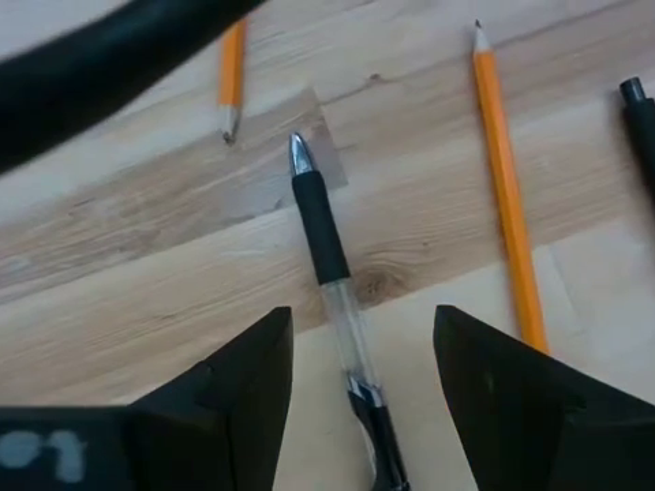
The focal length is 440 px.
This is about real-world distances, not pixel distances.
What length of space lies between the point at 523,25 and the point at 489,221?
0.078 m

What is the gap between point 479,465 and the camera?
0.083 m

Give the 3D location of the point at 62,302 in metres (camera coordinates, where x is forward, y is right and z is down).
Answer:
(0.154, -0.093, 0.020)

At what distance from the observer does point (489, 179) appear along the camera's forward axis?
0.160 m

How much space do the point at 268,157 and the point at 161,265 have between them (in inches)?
2.12

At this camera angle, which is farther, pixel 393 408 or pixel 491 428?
pixel 393 408

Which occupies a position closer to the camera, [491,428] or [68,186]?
[491,428]

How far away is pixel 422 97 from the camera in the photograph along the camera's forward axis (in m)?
0.164

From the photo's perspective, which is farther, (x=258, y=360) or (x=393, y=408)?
(x=393, y=408)

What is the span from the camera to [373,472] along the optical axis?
0.146m

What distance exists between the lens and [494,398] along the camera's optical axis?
7.6 centimetres

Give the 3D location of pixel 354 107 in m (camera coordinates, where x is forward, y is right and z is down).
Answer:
(0.164, 0.010, -0.051)

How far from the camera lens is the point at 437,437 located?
14.8 cm

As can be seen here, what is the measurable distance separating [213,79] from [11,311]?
110 mm

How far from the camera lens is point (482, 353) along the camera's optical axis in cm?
7.9

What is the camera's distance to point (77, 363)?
0.496 feet

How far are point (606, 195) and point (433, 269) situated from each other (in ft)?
0.227
